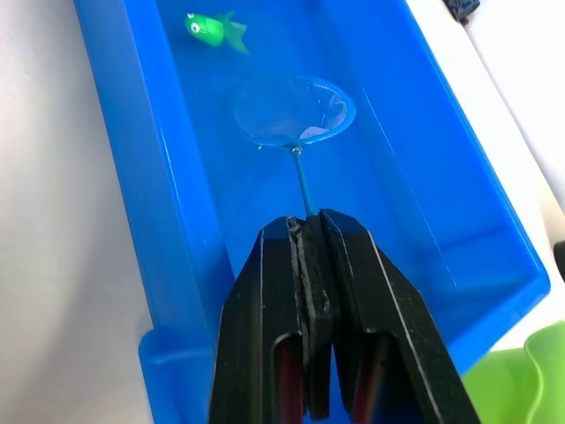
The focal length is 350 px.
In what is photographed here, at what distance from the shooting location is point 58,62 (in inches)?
6.69

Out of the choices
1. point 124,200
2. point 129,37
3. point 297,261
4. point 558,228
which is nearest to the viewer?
point 297,261

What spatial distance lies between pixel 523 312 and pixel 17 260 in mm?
227

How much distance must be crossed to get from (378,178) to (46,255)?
7.71 inches

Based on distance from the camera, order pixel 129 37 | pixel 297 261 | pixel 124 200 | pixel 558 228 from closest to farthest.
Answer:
pixel 297 261
pixel 129 37
pixel 124 200
pixel 558 228

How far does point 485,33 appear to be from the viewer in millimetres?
558

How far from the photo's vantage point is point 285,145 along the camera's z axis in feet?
0.603

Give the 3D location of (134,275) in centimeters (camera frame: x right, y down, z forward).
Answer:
(-6.4, 2.9, 15.1)

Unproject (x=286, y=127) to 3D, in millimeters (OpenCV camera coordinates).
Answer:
(3, -44, 188)

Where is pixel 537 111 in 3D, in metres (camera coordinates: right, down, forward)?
(0.389, -0.148, 0.519)

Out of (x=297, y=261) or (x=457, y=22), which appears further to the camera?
(x=457, y=22)

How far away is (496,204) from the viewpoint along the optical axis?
0.193 metres

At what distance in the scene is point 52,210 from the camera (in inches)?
5.62

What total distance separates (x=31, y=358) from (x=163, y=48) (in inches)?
4.56

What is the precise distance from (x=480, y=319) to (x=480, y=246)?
0.059m

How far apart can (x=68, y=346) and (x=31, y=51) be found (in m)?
0.139

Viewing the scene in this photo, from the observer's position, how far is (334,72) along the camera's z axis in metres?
0.255

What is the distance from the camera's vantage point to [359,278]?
0.063 metres

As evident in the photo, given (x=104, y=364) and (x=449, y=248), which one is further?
(x=449, y=248)

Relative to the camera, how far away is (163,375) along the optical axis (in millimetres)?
133

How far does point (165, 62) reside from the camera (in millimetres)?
104

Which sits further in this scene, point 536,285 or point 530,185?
point 530,185

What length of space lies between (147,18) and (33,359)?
122 millimetres
